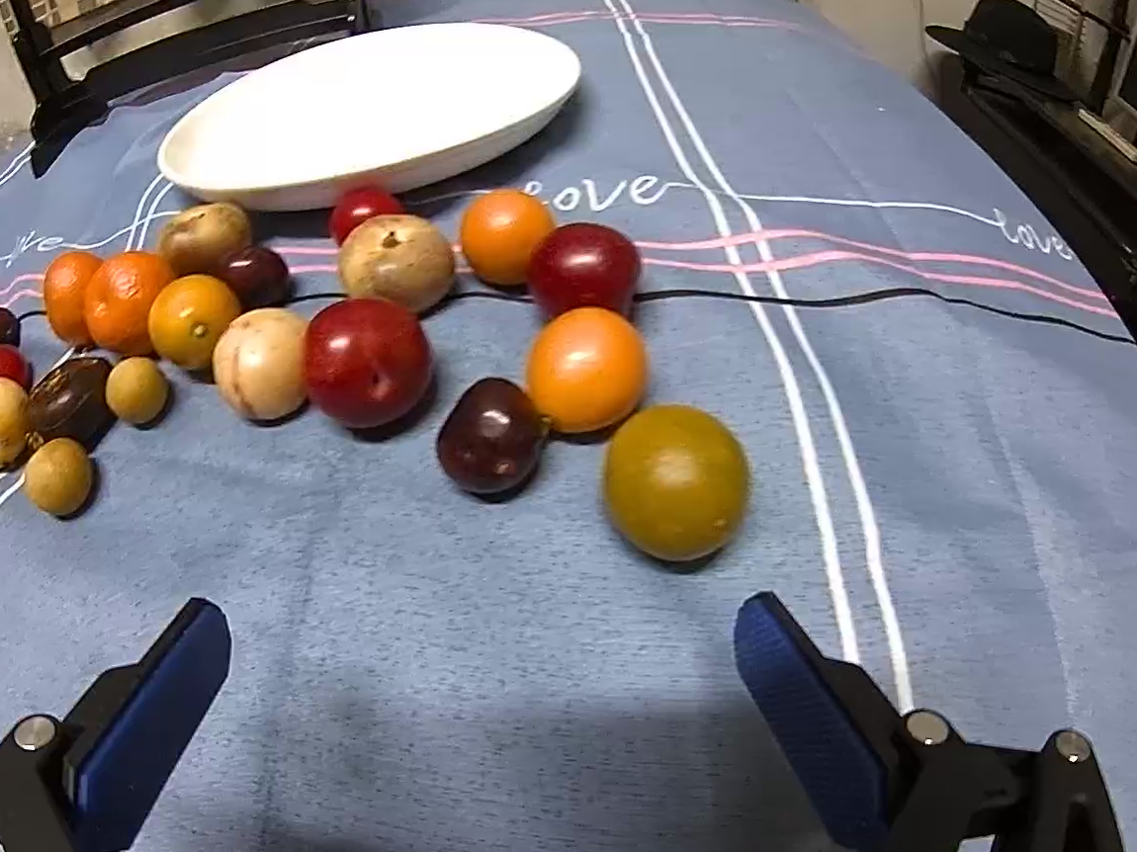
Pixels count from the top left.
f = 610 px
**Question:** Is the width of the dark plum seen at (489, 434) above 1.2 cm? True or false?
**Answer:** true

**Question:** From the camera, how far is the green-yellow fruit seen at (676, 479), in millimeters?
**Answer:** 136 mm

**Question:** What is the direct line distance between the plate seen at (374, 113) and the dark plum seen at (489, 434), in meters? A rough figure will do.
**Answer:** 0.28 m

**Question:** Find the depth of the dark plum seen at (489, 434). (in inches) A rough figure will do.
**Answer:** 6 in

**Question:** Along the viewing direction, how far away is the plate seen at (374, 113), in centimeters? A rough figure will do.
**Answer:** 35 cm

